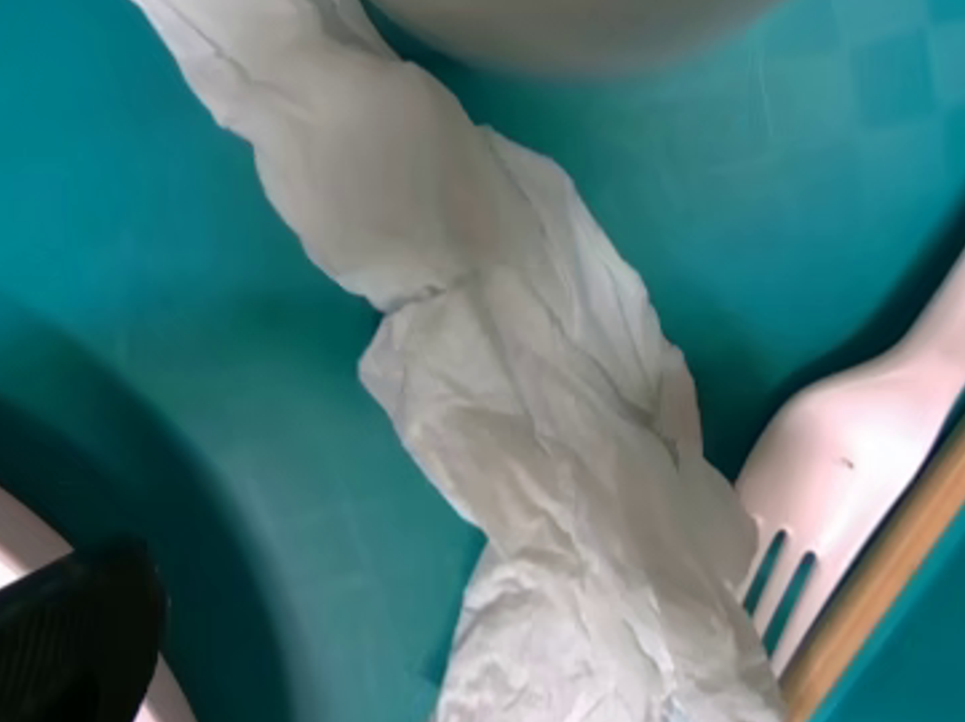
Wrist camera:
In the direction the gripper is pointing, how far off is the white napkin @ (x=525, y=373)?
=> 1.0 inches.
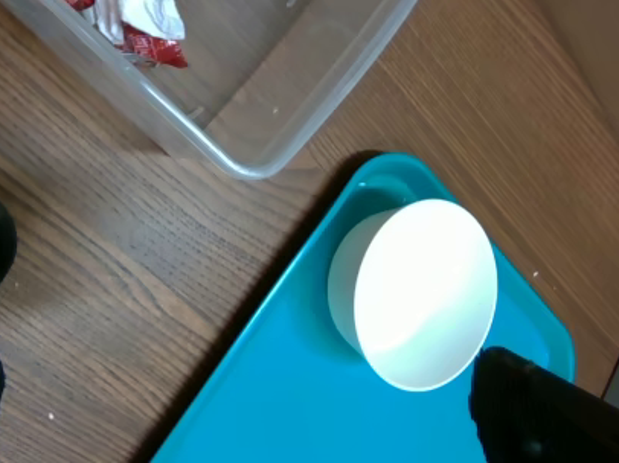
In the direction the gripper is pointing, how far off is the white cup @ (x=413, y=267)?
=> 8.4 inches.
